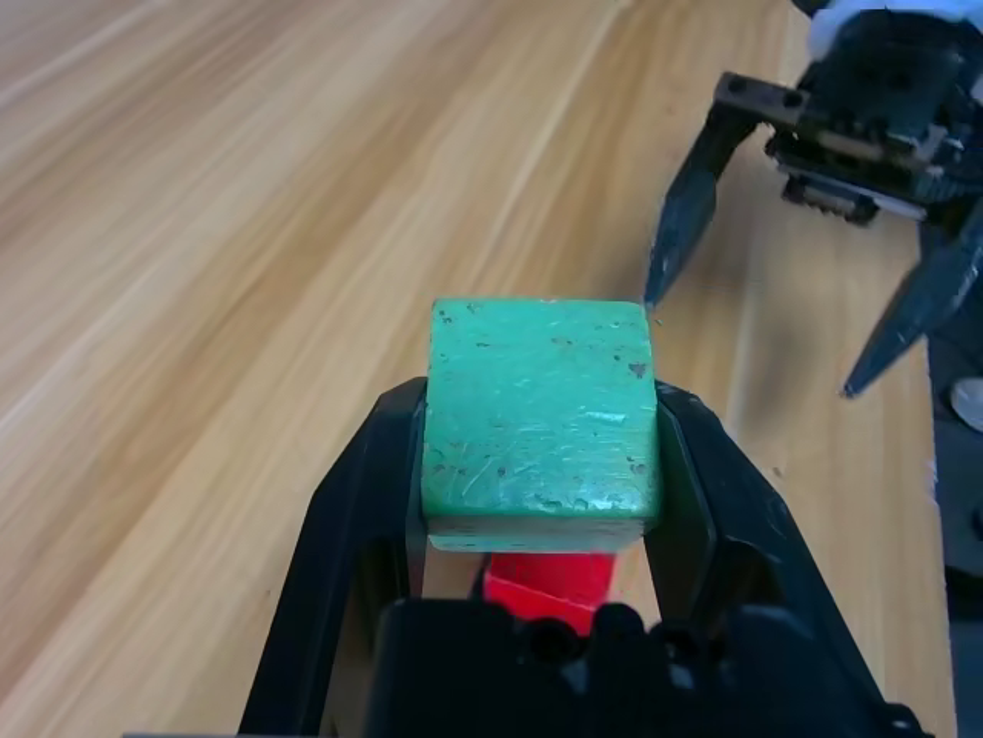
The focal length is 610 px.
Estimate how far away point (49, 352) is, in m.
0.292
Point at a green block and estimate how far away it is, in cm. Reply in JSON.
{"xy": [538, 423], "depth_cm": 10.2}
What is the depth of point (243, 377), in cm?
28.4
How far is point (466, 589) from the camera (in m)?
0.226
